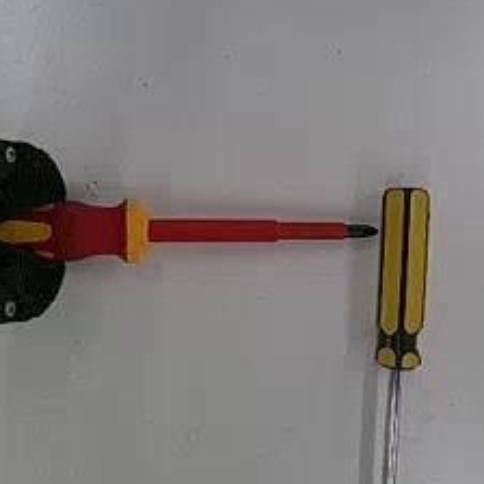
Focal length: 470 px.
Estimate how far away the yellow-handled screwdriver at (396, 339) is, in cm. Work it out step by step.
Actual size ≈ 1.4 cm
Endpoints: (379, 339), (415, 340)
Size in the image = √((415 − 379)² + (340 − 339)²) = 36 px
Distance = focal length × actual size ÷ size in the image = 470 × 1.4 ÷ 36 = 18.3 cm
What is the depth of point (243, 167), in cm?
19.9
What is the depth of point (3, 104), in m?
0.189
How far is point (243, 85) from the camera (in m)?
0.199
